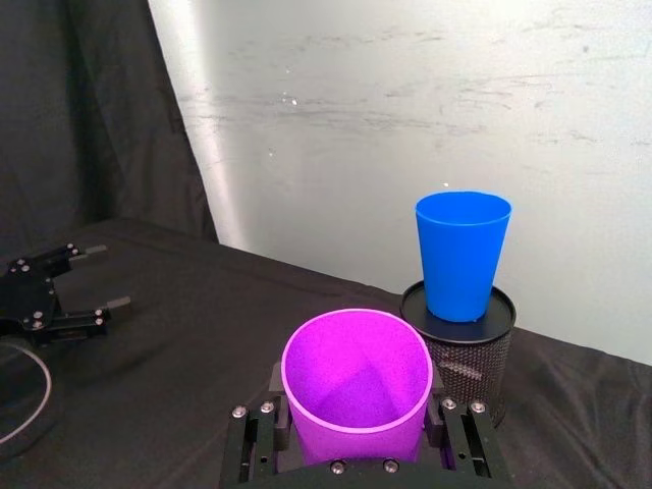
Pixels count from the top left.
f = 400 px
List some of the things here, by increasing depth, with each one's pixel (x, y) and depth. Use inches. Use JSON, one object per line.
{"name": "blue plastic cup", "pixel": [462, 234], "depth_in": 9.9}
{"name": "black mesh container", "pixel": [470, 359], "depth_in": 10.8}

